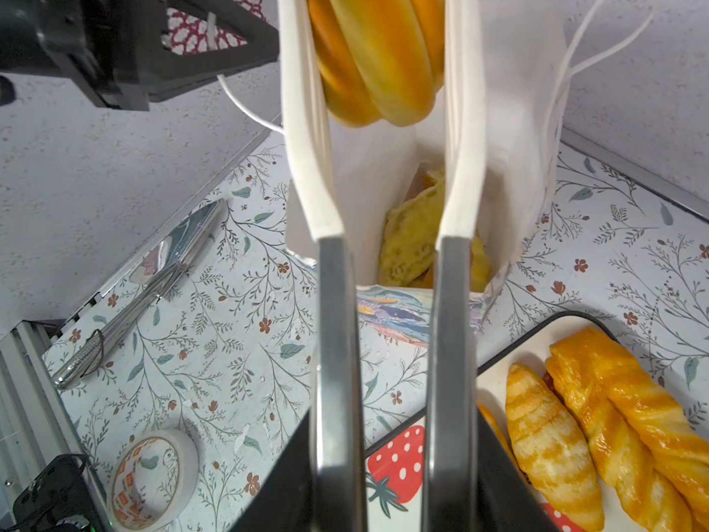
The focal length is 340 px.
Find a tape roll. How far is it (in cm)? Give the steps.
Location: (159, 462)
Endpoints: (111, 480), (196, 480)
Apparent size = 196 - 111 = 85 px
Actual size ~ 9.9 cm
Depth = focal length * actual size / apparent size = 340 * 9.9 / 85 = 39.6 cm
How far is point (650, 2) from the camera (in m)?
0.353
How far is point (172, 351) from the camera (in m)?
0.458
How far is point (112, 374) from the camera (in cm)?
45.7
